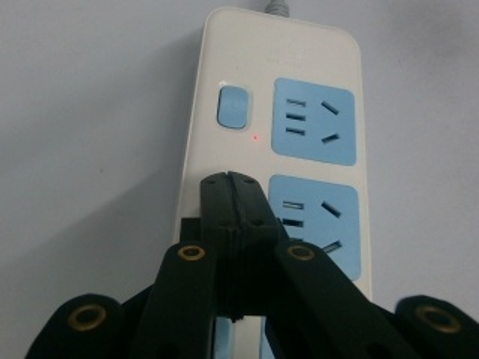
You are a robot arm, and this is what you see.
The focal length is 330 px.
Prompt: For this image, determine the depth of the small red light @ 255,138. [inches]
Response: 4.8 in

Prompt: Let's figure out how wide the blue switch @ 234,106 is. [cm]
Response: 1.2 cm

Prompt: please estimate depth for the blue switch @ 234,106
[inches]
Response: 4.9 in

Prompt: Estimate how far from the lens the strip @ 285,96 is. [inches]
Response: 5.1 in

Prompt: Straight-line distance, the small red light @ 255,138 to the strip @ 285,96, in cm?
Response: 2.3 cm

